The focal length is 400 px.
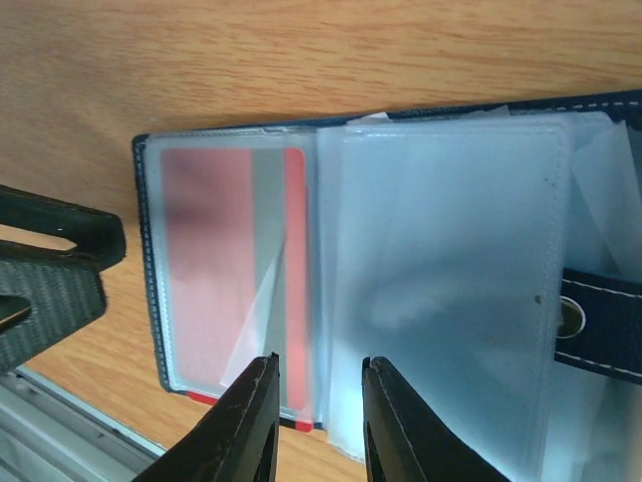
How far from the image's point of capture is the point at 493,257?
0.314 ft

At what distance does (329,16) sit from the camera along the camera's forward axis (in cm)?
11.1

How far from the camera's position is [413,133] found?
0.098m

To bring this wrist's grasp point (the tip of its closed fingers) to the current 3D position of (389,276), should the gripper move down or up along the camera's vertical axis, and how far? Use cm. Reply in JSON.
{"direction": "up", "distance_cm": 2.3}

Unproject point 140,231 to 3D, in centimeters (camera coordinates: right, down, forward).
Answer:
(-6.7, -0.3, 14.9)

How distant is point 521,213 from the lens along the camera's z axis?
0.301ft

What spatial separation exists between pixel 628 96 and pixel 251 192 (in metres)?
0.098

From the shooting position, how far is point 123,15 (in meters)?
0.142

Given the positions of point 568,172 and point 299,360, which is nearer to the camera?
point 568,172

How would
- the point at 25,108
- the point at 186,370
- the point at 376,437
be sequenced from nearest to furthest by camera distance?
the point at 376,437
the point at 186,370
the point at 25,108

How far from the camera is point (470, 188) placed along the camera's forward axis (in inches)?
3.73

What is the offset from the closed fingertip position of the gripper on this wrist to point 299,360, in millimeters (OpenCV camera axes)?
(-7, 5, 31)

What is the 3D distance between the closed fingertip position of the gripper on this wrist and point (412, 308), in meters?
0.031

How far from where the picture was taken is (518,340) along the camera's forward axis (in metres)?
0.097

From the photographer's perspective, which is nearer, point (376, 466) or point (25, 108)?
point (376, 466)

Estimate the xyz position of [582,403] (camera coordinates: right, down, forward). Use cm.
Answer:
(6.6, 4.1, 9.8)

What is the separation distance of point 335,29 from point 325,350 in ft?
0.313

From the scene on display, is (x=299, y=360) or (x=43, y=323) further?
(x=299, y=360)

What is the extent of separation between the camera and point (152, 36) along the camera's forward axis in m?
0.138

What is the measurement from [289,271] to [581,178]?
8.0 centimetres

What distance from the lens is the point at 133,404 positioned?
0.181 meters

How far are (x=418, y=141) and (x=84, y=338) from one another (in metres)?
0.179

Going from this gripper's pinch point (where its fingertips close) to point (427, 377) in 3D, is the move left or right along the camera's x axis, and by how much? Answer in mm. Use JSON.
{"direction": "right", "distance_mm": 30}

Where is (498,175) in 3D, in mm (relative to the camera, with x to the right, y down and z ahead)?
(42, -15, 92)

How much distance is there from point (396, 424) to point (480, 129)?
6.7 centimetres

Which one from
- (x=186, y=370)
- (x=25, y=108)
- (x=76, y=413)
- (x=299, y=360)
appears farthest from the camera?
(x=76, y=413)

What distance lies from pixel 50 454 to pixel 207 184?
0.661 feet
